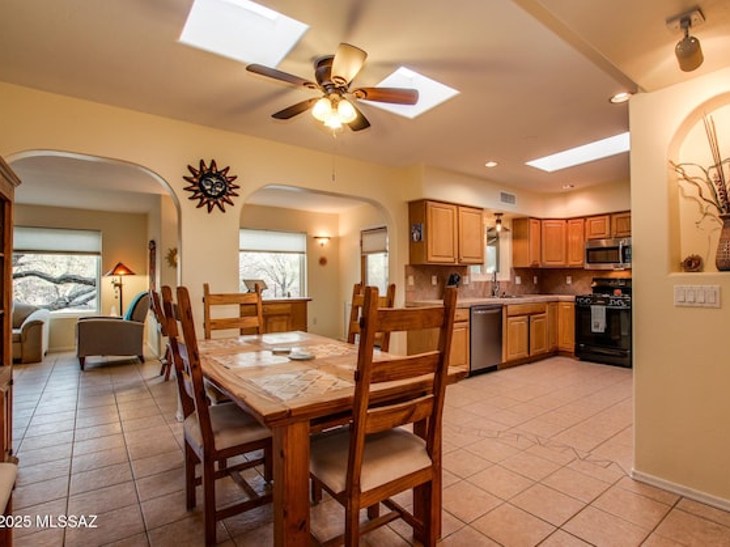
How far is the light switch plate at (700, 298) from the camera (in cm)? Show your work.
Opposite edges: (673, 296), (720, 296)
Actual size ≈ 25.6 cm
Size in pixels = 720 - 673 = 47 px
Focal length ≈ 390 px
Distance = focal length * actual size / size in pixels = 390 * 25.6 / 47 = 212.4 cm
